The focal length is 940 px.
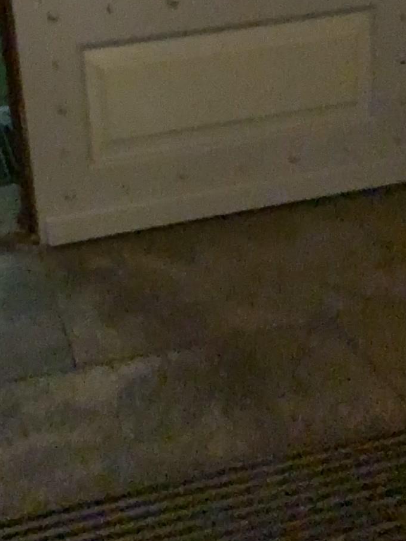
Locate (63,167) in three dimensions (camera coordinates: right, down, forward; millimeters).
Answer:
(-445, -329, 2988)

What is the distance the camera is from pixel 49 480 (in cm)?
207

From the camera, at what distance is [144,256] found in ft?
9.77

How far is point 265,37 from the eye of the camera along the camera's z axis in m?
3.01

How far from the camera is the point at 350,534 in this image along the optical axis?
1.92 meters

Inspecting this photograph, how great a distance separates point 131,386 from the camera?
237 cm

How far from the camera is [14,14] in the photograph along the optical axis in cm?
273

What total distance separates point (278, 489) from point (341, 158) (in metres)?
1.55

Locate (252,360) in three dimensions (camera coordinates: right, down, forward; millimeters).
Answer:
(124, 225, 2455)

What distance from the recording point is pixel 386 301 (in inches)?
106

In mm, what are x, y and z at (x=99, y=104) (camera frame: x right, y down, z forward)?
(-327, -525, 2946)

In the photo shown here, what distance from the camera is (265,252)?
2977 mm

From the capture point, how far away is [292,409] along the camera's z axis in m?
2.27
